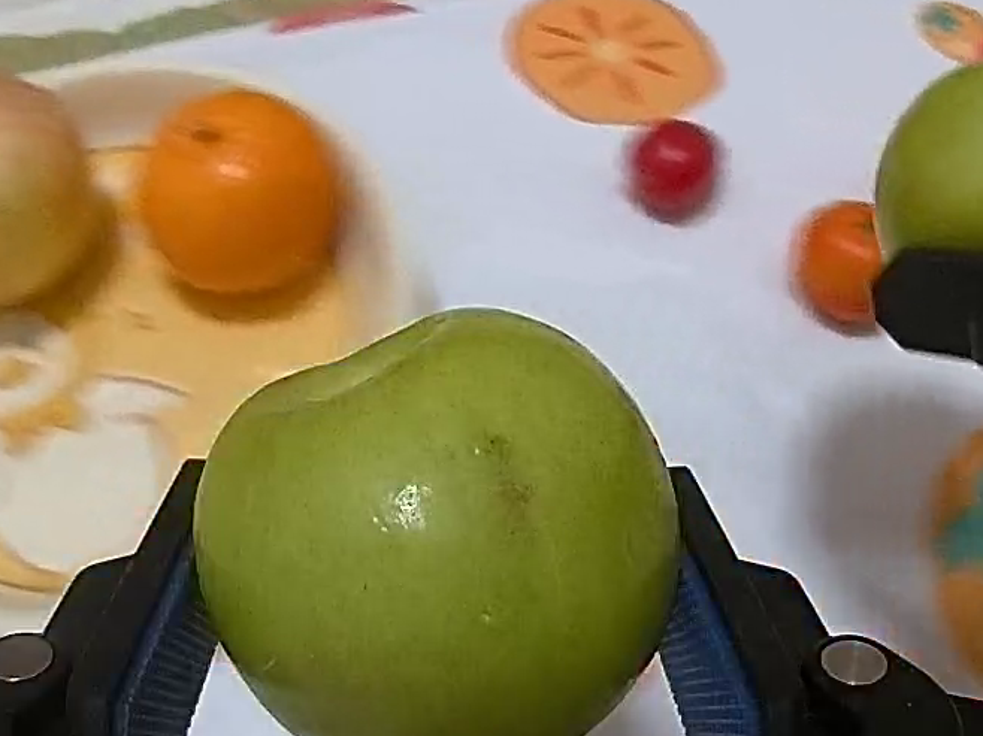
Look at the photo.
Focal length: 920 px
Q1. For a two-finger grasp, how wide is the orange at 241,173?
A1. 5.7 cm.

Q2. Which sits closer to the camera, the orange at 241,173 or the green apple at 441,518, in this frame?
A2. The green apple.

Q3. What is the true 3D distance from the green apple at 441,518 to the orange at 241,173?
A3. 17.8 cm.

